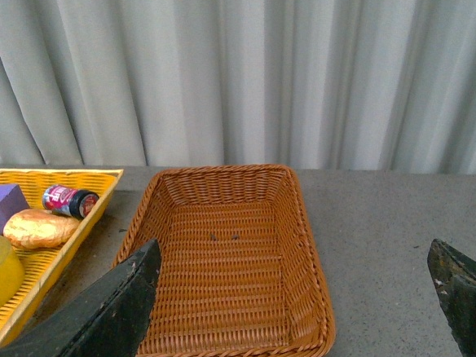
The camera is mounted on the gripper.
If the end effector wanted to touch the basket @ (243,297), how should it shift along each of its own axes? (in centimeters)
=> Left by 3.1 centimeters / down by 26.0 centimeters / forward by 19.3 centimeters.
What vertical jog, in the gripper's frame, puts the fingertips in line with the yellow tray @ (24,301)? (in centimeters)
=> Down by 22.6 centimeters.
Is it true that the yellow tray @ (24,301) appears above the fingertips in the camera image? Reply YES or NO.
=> NO.
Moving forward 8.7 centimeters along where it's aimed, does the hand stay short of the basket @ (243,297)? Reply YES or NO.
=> YES.
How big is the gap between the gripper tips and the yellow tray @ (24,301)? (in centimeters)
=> 38.3 centimeters.
